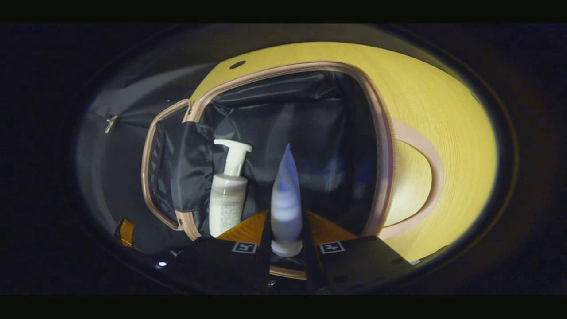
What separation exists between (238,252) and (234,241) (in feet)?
0.07

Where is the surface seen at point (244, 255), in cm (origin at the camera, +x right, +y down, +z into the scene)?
(-2.4, 5.8, 6.0)

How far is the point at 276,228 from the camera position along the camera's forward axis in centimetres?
10.6

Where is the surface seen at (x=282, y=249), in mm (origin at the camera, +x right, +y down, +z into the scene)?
(-1, 85, 106)

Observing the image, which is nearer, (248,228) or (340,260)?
(340,260)

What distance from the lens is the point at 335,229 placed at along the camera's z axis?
101mm

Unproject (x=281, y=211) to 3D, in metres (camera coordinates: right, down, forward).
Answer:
(-0.002, 0.039, 0.109)

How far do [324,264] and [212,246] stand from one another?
7.1 cm

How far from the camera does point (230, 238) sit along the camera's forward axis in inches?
3.34

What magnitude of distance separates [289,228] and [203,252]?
0.243 feet

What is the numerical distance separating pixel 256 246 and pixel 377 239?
0.09 metres

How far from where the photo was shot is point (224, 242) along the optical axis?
0.237ft

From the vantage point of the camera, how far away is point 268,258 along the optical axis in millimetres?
64

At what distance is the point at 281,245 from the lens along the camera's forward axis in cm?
10.4

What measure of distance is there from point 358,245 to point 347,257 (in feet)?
0.05

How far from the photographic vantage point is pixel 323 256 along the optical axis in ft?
0.20

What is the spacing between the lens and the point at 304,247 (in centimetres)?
8.1

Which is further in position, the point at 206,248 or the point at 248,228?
the point at 248,228

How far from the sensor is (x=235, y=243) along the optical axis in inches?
2.86

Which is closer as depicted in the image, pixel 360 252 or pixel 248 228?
pixel 360 252

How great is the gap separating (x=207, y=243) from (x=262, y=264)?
43mm
